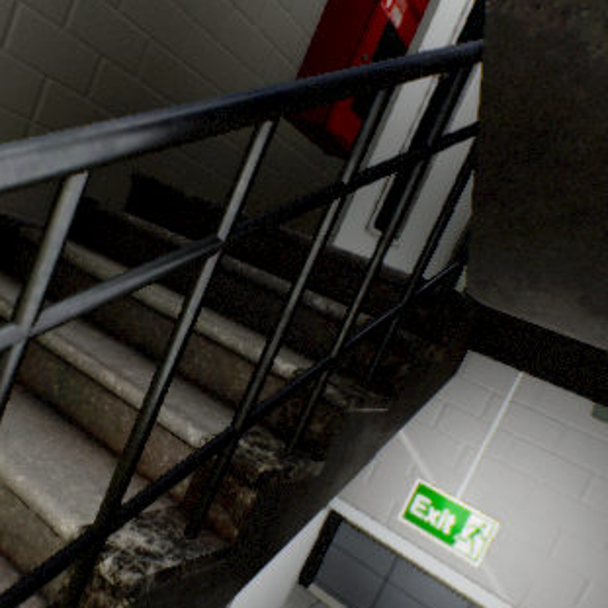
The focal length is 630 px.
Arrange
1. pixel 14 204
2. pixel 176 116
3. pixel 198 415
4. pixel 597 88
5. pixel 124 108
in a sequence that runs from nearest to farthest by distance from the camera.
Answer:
pixel 176 116
pixel 597 88
pixel 198 415
pixel 14 204
pixel 124 108

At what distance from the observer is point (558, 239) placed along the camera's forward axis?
63.7 inches

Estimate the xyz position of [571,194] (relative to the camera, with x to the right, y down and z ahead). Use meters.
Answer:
(0.55, -0.23, 1.49)

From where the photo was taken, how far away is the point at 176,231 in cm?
257

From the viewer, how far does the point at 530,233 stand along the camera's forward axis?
1649 mm

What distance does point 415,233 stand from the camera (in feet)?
11.8

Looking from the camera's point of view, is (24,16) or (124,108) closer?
(24,16)

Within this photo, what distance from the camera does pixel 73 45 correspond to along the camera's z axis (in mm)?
2200

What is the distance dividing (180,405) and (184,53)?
5.98 feet

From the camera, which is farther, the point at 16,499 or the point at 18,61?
the point at 18,61

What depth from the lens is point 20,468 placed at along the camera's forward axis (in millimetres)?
1155

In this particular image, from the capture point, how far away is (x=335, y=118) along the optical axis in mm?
3390

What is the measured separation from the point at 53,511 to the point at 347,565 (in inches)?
265

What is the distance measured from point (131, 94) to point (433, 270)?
2.05 metres

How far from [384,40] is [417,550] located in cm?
284

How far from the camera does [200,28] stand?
272 centimetres

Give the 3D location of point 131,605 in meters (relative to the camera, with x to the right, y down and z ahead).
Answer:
(-0.30, 0.52, 1.01)

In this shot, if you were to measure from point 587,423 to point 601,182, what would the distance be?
2.43 metres

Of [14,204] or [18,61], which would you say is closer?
[18,61]

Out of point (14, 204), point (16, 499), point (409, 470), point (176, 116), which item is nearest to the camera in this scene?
point (176, 116)

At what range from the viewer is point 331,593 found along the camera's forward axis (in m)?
7.24

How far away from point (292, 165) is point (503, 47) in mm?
2505

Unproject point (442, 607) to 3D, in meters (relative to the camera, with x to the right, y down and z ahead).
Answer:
(1.39, 3.19, 6.77)
